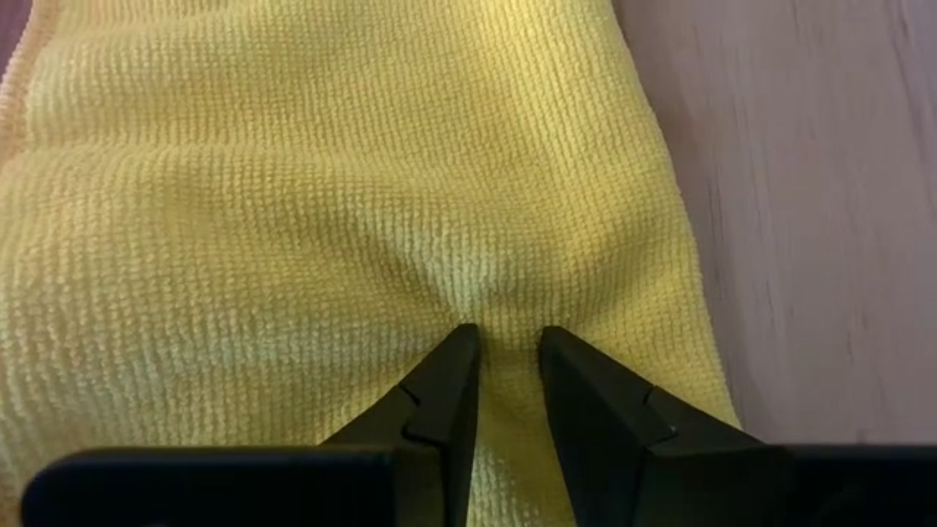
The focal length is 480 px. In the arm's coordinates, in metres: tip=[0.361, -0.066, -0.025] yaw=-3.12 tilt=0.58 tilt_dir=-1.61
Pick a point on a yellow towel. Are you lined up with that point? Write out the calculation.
Yellow towel: at (319, 177)
Spot straight below the gripper: (516, 350)
Gap right in the picture ≈ -0.045 m
Gap up in the picture ≈ 0.039 m
Picture right, in the arm's axes = (cos(yaw), sin(yaw)) = (cos(-3.12), sin(-3.12)) = (-1.000, -0.022)
Picture up, in the arm's axes = (-sin(yaw), cos(yaw)) = (0.022, -1.000)
Move = gap right × picture right + gap up × picture up = -0.045 × (-1.000, -0.022) + 0.039 × (0.022, -1.000) = (0.046, -0.038) m
Goal = tip + move = (0.361, -0.066) + (0.046, -0.038) = (0.407, -0.104) m
Length of the move = √(0.046² + (-0.038)²) = 0.060 m
Lined up (within 0.02 m)? 0.060 ≥ 0.02, so no
